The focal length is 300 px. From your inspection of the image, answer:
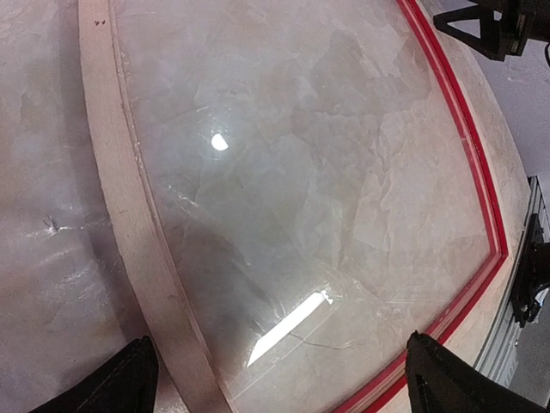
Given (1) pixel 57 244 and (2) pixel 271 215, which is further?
(2) pixel 271 215

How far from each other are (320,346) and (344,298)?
0.03 metres

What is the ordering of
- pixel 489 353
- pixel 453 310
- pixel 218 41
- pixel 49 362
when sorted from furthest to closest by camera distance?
1. pixel 489 353
2. pixel 453 310
3. pixel 218 41
4. pixel 49 362

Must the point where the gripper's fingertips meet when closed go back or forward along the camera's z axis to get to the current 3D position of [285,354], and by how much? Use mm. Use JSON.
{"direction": "forward", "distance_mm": 47}

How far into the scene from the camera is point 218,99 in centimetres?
14.8

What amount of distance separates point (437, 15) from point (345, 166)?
0.25m

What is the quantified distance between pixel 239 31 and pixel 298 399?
0.698 feet

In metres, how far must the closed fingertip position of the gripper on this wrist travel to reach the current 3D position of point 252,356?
0.05

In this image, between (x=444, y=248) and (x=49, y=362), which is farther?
(x=444, y=248)

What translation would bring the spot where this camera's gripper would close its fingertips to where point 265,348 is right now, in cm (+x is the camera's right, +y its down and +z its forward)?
(-0.6, 1.8, 4.3)

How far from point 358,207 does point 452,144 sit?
0.514 feet

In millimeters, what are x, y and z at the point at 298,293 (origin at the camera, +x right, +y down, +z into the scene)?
(12, 44, 151)

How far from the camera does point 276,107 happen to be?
0.539ft

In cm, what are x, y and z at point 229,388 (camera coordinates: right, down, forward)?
(-2.2, 8.5, 12.5)

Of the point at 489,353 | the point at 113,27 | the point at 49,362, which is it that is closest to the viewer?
the point at 49,362

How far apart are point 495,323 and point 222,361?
30.9cm

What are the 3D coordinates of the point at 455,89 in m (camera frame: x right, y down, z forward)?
(0.200, -0.130, 0.281)

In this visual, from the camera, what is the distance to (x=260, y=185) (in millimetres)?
151

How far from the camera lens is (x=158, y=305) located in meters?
0.10

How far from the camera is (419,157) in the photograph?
22.4 centimetres

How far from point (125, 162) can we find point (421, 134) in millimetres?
224

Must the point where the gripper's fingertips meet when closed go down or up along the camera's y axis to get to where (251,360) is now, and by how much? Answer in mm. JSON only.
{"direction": "down", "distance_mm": 23}

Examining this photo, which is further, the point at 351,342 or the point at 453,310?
the point at 453,310

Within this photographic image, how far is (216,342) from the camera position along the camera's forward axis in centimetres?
12.7

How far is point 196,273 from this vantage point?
0.13 metres

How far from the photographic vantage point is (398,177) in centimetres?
20.5

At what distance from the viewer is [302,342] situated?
0.483ft
